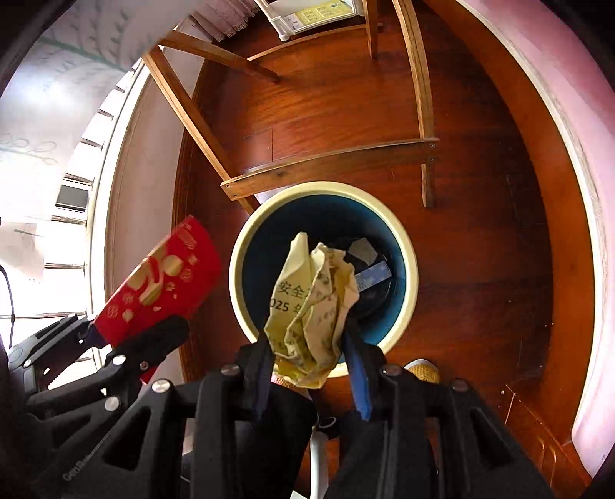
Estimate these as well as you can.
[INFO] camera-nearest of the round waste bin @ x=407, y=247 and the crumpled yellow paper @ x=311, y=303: The crumpled yellow paper.
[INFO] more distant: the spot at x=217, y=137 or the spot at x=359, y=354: The spot at x=217, y=137.
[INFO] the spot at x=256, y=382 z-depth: 0.07 m.
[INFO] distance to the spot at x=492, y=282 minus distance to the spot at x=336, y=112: -0.14 m.
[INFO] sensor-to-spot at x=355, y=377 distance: 0.08 m.
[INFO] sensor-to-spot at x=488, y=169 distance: 0.39 m.
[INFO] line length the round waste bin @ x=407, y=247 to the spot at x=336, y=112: 0.48 m.
